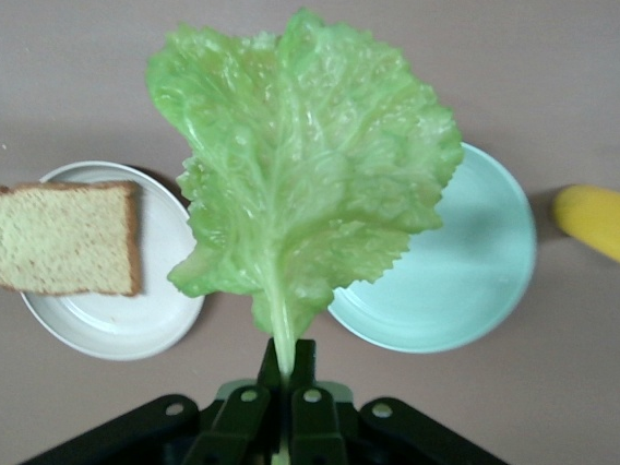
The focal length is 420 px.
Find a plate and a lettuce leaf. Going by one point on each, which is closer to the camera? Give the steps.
Plate: pixel (463, 275), depth ≈ 39.4 cm
Lettuce leaf: pixel (326, 154), depth ≈ 14.1 cm
Depths: 14.1 < 39.4
Closer to the camera: lettuce leaf
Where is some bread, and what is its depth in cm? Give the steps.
Position in the image: (48, 237)
Opposite edges: (56, 182), (56, 294)
Apparent size = 294 - 182 = 112 px
Physical size ≈ 10.9 cm
Depth = focal length × physical size / apparent size = 420 × 10.9 / 112 = 40.9 cm
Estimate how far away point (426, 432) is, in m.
0.101
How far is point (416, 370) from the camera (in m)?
0.424
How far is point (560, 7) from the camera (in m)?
0.351
